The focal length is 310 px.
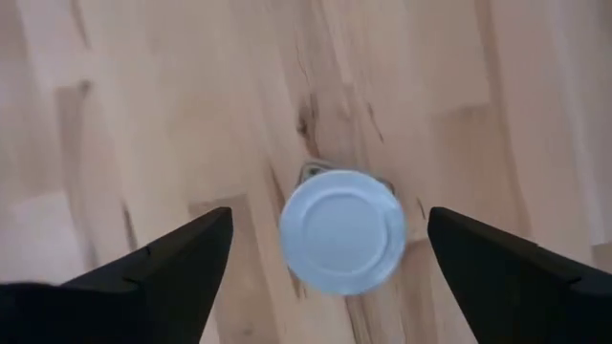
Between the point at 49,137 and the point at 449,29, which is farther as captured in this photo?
the point at 49,137

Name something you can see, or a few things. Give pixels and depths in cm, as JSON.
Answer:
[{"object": "white lid", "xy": [341, 229], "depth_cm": 10.6}, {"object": "plank tabletop", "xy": [144, 115], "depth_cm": 22.3}]

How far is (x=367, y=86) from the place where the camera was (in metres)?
0.21

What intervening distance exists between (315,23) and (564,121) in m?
0.18

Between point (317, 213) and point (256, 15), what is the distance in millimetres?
167

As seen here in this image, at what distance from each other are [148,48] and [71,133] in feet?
0.28

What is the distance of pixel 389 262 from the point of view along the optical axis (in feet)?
0.35

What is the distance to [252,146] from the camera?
0.716 feet

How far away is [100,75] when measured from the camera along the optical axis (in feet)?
0.73

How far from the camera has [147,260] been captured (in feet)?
0.22

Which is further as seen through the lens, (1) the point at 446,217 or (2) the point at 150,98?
(2) the point at 150,98

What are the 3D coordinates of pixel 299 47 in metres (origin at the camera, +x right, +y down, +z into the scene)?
(-0.004, -0.085, 0.212)

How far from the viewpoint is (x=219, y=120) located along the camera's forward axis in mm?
219

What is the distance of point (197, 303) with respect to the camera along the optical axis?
0.265ft

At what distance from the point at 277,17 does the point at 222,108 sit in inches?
2.89

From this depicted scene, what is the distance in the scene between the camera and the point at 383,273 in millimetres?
108

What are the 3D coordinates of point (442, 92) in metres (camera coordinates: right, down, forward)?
(0.092, -0.053, 0.207)

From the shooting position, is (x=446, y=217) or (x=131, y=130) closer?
(x=446, y=217)
